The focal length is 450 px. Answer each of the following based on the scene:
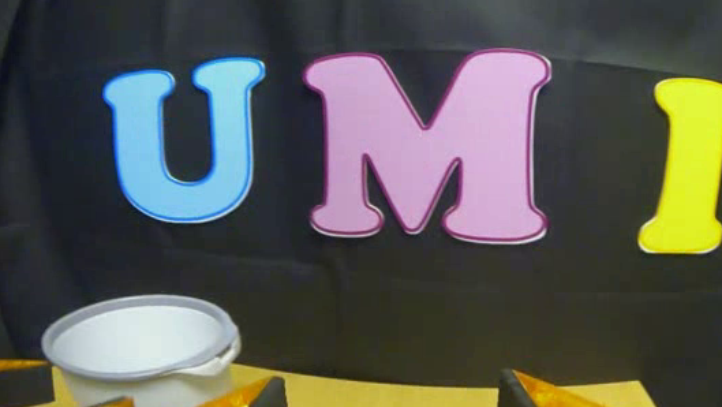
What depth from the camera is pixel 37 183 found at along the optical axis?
585 millimetres

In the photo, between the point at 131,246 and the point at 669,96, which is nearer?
the point at 669,96

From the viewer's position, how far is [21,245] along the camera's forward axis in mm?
624

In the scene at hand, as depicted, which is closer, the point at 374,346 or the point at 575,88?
the point at 575,88

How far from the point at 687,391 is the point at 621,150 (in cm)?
45.3

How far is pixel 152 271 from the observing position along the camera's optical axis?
57.7 cm

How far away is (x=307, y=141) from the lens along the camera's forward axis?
0.476 meters

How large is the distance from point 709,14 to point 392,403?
68.5cm

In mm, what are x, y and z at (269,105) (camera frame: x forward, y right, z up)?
(473, -105, 126)

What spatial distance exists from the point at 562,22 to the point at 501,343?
1.448 ft

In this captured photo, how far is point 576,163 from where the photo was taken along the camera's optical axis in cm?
42.4

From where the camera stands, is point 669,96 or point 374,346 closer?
point 669,96

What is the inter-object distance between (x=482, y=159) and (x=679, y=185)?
24.2 cm

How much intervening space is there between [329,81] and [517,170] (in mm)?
230

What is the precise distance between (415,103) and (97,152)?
45.2 centimetres

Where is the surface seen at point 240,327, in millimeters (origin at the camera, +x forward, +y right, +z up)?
(578, -174, -198)

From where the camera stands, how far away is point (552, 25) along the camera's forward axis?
39.1 cm

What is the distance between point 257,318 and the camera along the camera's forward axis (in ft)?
1.857

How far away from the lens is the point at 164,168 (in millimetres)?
522

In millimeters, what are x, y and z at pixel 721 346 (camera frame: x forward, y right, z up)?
(426, 514, -230)

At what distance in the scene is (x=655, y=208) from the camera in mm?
414
